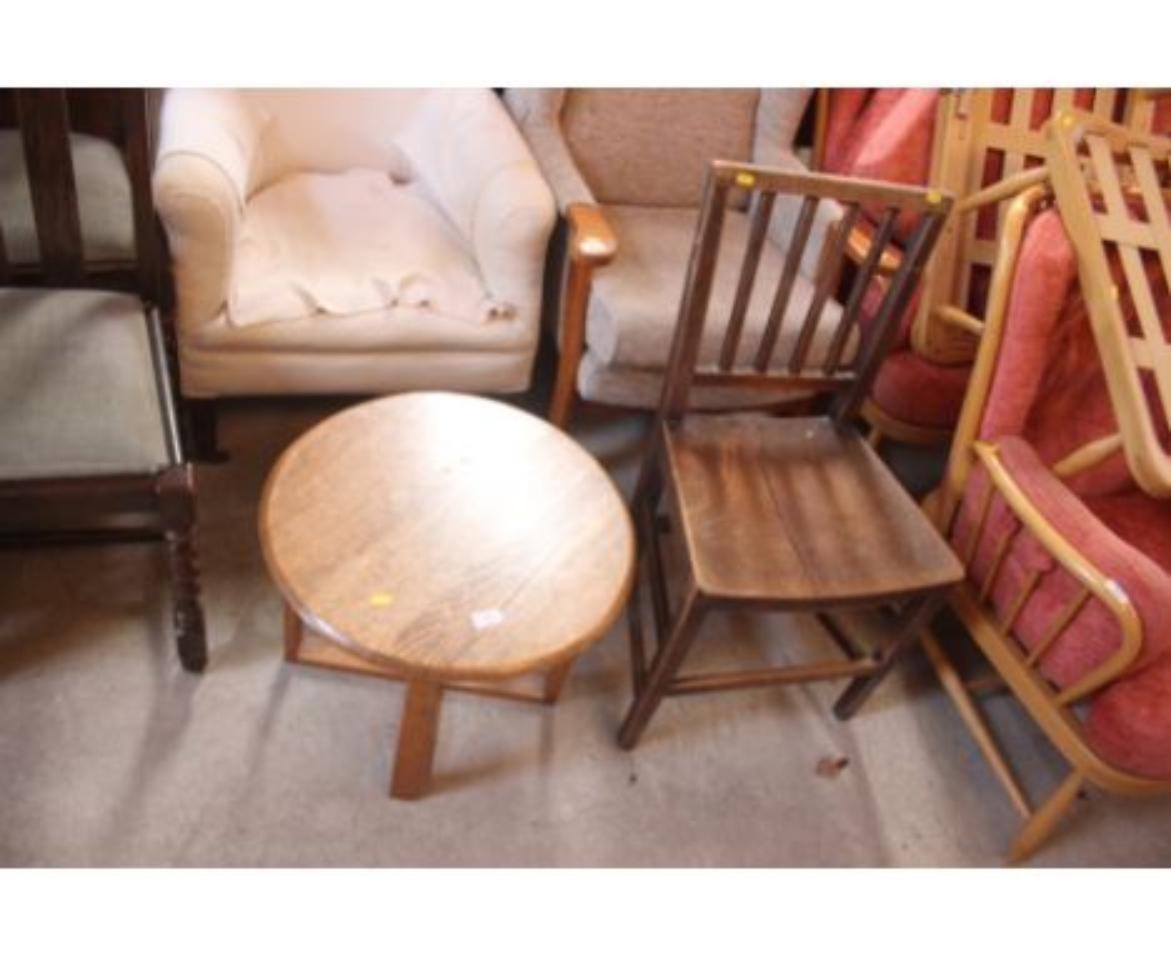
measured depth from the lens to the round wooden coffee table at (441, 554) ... 190 centimeters
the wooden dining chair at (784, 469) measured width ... 42 centimeters
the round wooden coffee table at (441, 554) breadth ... 57 centimeters
